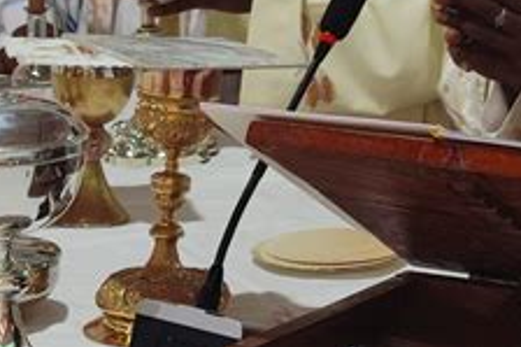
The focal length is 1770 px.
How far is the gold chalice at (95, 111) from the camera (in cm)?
274.6
